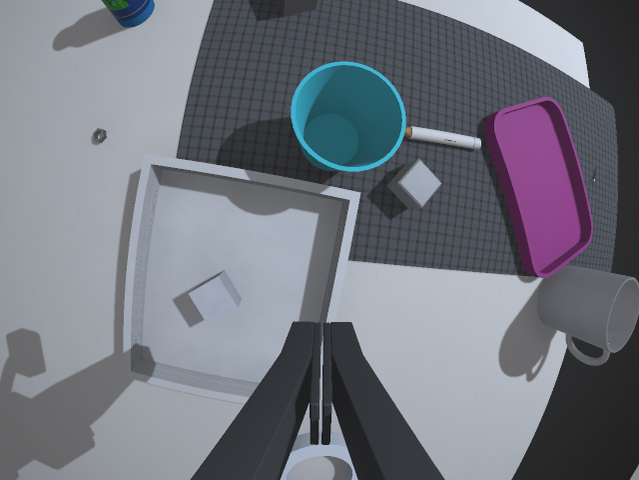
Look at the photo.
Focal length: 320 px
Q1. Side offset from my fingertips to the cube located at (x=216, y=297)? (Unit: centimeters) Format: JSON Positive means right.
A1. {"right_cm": -8.9}

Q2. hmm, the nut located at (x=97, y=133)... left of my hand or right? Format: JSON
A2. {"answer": "left"}

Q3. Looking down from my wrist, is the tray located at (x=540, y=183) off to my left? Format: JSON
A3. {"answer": false}

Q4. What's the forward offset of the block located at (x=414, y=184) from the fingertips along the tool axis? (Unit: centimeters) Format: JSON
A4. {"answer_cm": 17.6}

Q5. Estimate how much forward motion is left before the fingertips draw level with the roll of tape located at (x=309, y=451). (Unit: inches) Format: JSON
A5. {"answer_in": 4.5}

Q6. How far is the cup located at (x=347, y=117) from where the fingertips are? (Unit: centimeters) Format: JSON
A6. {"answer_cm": 22.8}

